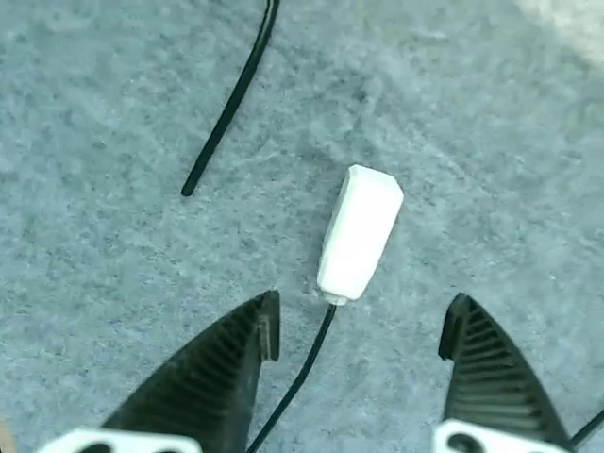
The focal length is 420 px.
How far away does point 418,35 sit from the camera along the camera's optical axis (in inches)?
6.65

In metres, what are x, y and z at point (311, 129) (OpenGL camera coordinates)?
(0.000, 0.041, -0.178)

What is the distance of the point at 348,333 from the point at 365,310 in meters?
0.014

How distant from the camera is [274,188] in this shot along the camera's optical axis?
0.608 ft

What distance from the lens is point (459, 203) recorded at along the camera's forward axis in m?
0.186

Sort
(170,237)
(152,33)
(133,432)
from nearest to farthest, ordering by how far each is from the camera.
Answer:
(133,432)
(152,33)
(170,237)

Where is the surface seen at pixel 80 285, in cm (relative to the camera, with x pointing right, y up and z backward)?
(-10.7, -2.7, -19.7)

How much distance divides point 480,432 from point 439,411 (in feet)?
0.517

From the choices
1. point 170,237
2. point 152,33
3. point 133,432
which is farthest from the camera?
point 170,237

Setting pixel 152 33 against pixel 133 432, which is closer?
pixel 133 432

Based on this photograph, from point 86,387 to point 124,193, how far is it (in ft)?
0.332

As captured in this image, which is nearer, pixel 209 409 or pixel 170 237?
pixel 209 409

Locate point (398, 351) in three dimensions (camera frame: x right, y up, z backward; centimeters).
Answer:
(4.2, -6.0, -20.6)

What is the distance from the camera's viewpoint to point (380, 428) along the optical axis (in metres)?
0.219

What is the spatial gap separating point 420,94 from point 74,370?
206mm

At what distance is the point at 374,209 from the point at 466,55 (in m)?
0.073

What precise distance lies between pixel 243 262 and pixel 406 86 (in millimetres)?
103

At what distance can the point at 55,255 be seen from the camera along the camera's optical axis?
7.62 inches

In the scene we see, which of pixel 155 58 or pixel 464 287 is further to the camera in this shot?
pixel 464 287

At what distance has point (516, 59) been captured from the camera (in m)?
0.172

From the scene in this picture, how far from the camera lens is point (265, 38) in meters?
0.168

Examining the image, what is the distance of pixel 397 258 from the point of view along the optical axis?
7.60 inches

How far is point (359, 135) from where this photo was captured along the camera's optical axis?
17.9cm
